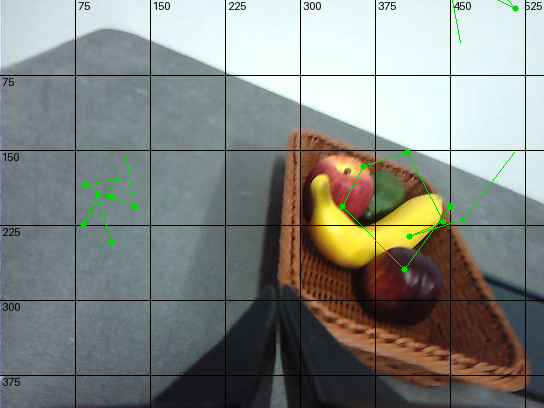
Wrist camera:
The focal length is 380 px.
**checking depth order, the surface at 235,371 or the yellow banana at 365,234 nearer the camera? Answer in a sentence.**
I'd say the surface at 235,371.

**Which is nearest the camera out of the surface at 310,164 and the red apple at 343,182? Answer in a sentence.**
The red apple at 343,182 is closer.

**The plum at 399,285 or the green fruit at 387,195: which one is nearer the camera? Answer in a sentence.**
The plum is nearer.

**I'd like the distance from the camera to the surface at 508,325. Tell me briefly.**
Maybe 12.0 inches.

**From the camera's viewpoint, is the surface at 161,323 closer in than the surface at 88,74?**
yep

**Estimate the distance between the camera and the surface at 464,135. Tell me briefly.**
About 29.8 inches.

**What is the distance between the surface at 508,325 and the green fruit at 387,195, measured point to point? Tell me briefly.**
Around 6.6 inches.

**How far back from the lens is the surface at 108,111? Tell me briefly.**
17.5 inches from the camera.

